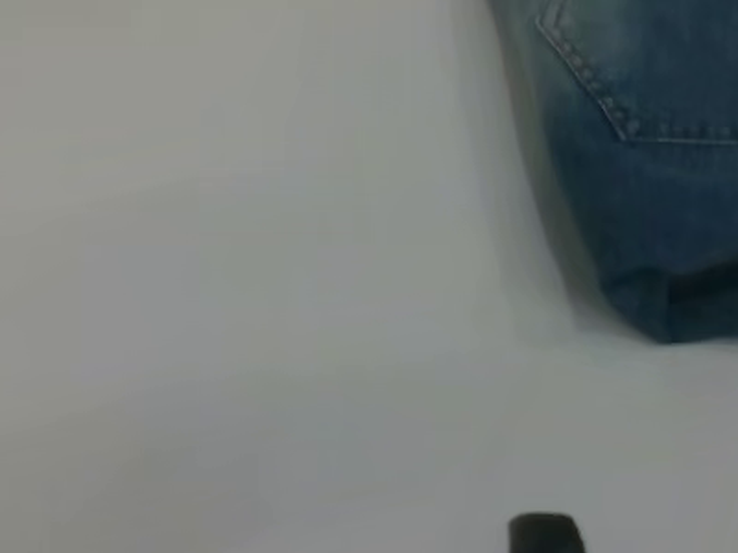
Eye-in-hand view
far object point 399,511 vs point 4,45 = point 4,45
direct distance point 349,63–point 399,511 = 222 mm
point 113,452 camera distance = 443 mm
estimated depth of point 63,384 = 455 mm
estimated 3D distance, point 471,491 to point 69,539 = 154 mm
dist point 63,384 to point 113,452 = 35 mm
point 471,491/point 349,63 closer to camera = point 471,491
